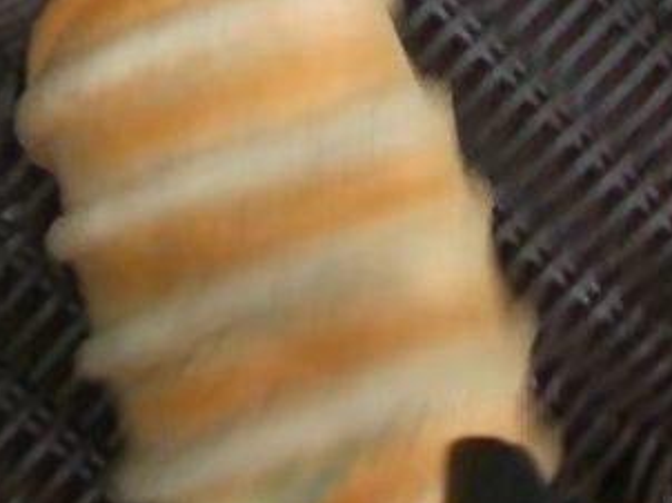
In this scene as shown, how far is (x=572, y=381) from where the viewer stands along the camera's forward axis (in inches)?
11.58

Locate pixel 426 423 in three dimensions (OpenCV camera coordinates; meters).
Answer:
(0.012, 0.024, 0.191)

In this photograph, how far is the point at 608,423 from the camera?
0.970ft

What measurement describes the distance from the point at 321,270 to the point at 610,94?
0.420 feet

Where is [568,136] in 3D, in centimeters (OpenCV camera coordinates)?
(5.0, -2.5, 29.7)

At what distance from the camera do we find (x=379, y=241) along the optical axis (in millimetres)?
195

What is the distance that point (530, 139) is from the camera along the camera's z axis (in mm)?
294

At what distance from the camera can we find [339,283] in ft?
0.637

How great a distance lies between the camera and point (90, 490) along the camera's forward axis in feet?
0.825

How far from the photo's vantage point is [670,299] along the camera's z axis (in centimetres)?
30.2

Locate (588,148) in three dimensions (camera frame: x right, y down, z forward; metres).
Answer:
(0.054, -0.022, 0.298)

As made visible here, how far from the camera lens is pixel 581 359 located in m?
0.295

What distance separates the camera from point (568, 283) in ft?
0.967
